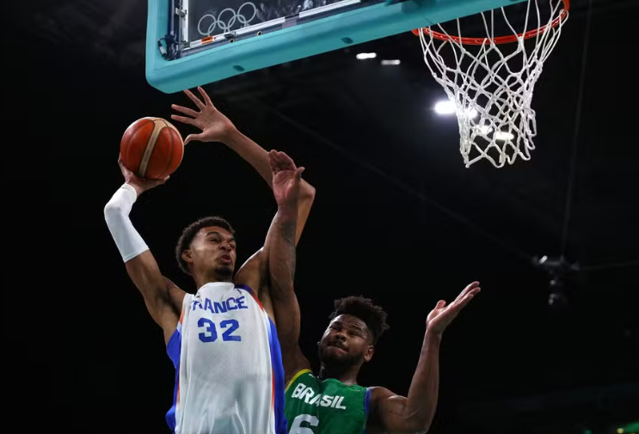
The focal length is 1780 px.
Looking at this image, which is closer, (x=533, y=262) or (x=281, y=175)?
(x=281, y=175)

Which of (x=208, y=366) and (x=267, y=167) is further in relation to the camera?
(x=267, y=167)

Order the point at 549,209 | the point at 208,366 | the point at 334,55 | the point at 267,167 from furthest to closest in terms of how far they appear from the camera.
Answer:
the point at 549,209 > the point at 334,55 > the point at 267,167 > the point at 208,366

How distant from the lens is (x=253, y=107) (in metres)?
16.6

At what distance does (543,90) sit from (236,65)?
9.56 meters

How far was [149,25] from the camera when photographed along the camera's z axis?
7267 mm

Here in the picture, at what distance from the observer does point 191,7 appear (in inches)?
283

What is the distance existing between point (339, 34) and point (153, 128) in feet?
2.75

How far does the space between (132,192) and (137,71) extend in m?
9.08

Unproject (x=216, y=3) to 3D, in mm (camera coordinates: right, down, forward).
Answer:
(-410, -851, 7083)

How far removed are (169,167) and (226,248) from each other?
39cm

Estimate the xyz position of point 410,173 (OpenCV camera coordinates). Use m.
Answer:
(0.94, -0.45, 18.42)

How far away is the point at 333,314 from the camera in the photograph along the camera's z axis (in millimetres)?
8664

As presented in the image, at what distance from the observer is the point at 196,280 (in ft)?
22.2

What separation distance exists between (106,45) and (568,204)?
236 inches

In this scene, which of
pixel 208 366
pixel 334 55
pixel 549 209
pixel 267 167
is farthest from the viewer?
pixel 549 209

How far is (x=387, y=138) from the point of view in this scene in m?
17.8

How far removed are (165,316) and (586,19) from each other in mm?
8639

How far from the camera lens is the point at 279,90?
16.2 m

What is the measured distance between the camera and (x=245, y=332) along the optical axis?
6212 mm

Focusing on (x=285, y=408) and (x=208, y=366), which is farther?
(x=285, y=408)

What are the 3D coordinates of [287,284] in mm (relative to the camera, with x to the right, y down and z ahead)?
(-118, 249, 6625)

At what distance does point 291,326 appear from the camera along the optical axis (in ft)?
22.3
